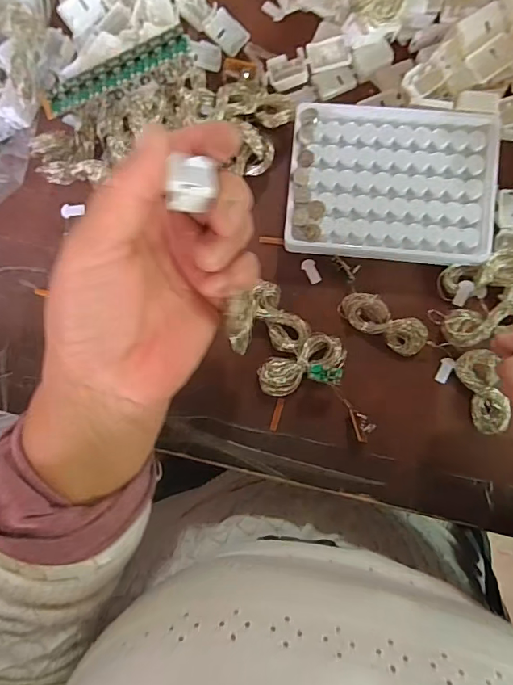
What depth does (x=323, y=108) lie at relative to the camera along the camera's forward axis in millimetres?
301

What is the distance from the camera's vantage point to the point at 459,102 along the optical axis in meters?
0.296

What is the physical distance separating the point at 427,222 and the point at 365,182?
0.047 meters

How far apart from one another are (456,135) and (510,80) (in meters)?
0.051

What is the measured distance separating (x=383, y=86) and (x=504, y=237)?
133mm

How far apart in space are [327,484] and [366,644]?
0.109 metres

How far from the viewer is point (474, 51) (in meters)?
0.290

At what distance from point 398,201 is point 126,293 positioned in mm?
195

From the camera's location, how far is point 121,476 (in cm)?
22.4

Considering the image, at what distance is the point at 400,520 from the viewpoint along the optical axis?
0.370 m

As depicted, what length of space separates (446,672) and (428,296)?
0.682ft

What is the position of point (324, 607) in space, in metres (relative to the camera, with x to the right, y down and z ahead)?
(0.033, 0.128, 0.222)

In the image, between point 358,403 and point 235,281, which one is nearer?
point 235,281

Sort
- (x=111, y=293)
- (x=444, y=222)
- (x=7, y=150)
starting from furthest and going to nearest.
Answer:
(x=7, y=150), (x=444, y=222), (x=111, y=293)

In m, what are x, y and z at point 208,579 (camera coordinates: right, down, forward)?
(-0.025, 0.125, 0.243)

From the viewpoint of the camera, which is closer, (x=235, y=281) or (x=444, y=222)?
(x=235, y=281)

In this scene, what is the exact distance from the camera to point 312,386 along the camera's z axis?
310 mm

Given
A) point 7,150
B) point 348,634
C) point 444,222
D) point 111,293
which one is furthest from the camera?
point 7,150

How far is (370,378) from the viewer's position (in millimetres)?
309

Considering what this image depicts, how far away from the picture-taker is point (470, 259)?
0.296 meters

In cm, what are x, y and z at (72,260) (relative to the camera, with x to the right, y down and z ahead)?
(-7.0, -3.1, 17.6)

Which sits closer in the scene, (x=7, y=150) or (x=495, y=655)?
(x=495, y=655)

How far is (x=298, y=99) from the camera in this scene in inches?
12.85
